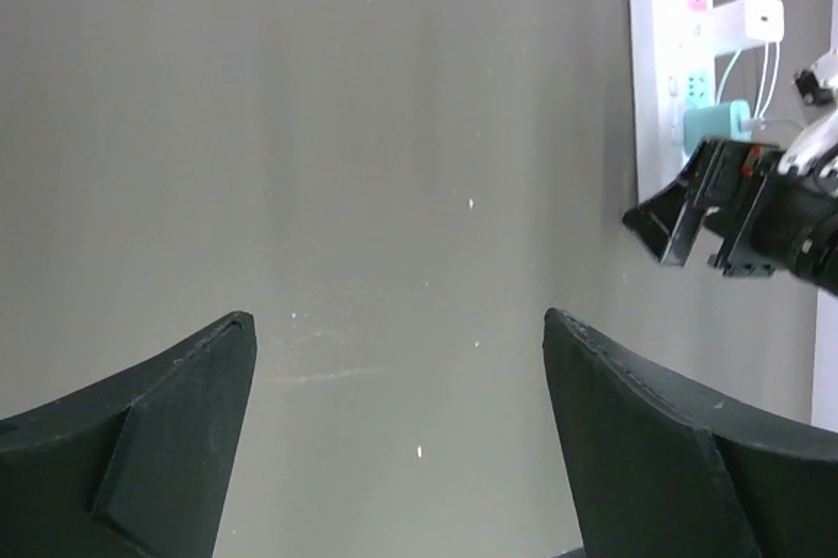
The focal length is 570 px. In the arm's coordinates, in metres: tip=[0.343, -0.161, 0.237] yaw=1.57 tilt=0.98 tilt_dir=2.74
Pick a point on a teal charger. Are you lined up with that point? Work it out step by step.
Teal charger: pixel (717, 120)
Going straight down, the gripper lands at: (216, 285)
Gap right in the image ≈ 0.396 m
Gap up in the image ≈ 0.131 m
Image right, in the arm's axes = (cos(yaw), sin(yaw)) = (cos(1.57), sin(1.57)) = (0.001, 1.000)
Image up, in the arm's axes = (-sin(yaw), cos(yaw)) = (-1.000, 0.001)
Move = gap right * image right + gap up * image up = 0.396 * (0.001, 1.000) + 0.131 * (-1.000, 0.001) = (-0.131, 0.396) m
New position = tip + move = (0.343, -0.161) + (-0.131, 0.396) = (0.212, 0.235) m
Distance to move = sqrt((-0.131)^2 + 0.396^2) = 0.417 m
Lined up (within 0.02 m)? 0.417 >= 0.02, so no
